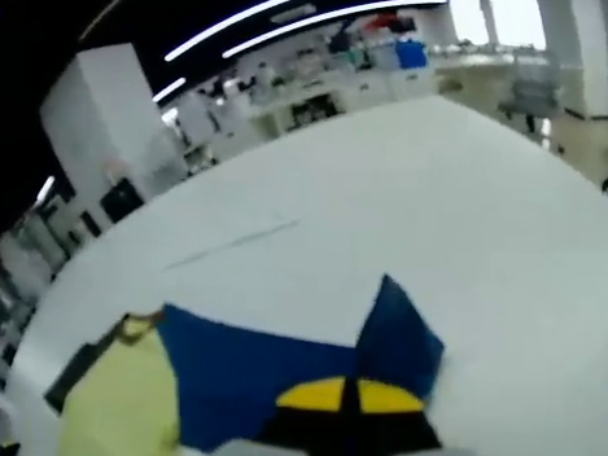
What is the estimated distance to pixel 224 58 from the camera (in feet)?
18.615

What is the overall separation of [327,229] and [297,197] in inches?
5.38

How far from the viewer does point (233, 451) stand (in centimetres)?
5.0

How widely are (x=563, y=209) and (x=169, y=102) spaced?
738.5 centimetres

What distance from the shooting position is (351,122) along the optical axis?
792 millimetres

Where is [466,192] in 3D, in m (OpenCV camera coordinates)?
(0.213, -0.053, 0.315)

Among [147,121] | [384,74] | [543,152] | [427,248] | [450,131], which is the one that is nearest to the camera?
[427,248]

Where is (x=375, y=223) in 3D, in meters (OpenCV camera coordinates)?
(0.090, -0.006, 0.337)

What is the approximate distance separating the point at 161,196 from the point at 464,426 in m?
1.256

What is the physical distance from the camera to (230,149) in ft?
7.570

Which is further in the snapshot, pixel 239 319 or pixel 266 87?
pixel 266 87

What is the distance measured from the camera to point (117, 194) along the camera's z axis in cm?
222.5

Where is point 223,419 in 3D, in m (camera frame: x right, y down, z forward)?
(-0.077, 0.161, 0.187)

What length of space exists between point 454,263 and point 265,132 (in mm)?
2496

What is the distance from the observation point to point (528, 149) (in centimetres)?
34.2

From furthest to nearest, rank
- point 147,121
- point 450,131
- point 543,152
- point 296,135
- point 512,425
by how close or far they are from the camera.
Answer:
point 147,121, point 296,135, point 450,131, point 543,152, point 512,425

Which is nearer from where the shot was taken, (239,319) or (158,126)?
(239,319)

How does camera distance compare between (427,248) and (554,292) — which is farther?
(427,248)

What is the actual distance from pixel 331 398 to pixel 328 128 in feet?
2.724

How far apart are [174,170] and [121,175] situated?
721 millimetres

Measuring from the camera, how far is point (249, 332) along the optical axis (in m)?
0.267

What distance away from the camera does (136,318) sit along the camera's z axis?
379 mm

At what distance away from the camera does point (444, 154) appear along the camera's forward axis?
1.379ft
